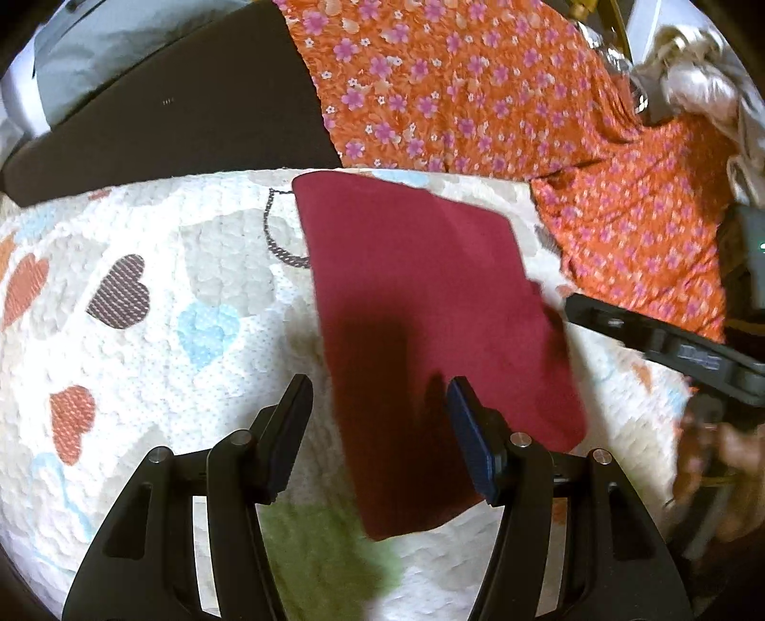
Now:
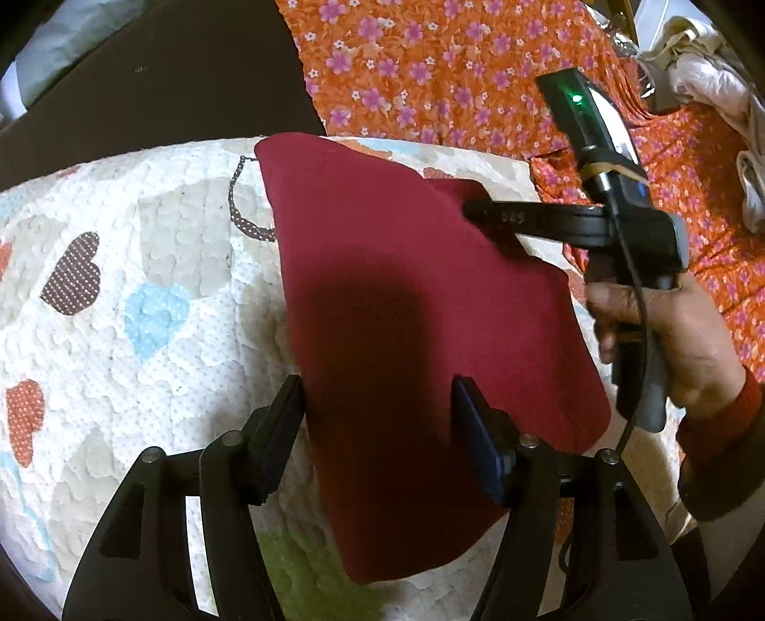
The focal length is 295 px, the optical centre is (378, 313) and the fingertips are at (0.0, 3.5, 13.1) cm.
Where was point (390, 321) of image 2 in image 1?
[410, 334]
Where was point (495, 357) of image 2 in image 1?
[493, 363]
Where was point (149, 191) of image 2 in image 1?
[188, 219]
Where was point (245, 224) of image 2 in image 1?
[282, 253]
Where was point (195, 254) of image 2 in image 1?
[240, 278]
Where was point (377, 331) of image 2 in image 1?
[401, 341]
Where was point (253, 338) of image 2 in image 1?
[297, 349]
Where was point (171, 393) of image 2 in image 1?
[228, 395]
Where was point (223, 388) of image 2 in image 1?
[275, 389]
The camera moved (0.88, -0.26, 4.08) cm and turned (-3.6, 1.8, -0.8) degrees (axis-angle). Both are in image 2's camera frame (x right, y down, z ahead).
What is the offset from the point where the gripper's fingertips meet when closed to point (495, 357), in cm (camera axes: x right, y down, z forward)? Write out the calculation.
Match in image 1: (493, 363)
Lens distortion: too large to triangulate
Depth by eye ≈ 14.5 cm
Right of the camera ≈ 6.1 cm
Down from the camera ≈ 2.3 cm
Offset = (right, down, depth) - fingertips = (6.1, 2.3, 14.5) - (0.0, 3.5, 13.1) = (6.1, -1.2, 1.4) cm
Between the fingers? no
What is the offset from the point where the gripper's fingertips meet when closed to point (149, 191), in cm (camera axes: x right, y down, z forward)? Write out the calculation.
Match in image 1: (188, 219)
Lens distortion: too large to triangulate
Depth by eye ≈ 19.0 cm
Right of the camera ≈ -20.8 cm
Down from the camera ≈ -11.2 cm
Offset = (right, down, depth) - fingertips = (-20.8, -11.2, 19.0) - (0.0, 3.5, 13.1) = (-20.8, -14.7, 5.9) cm
Between the fingers? no
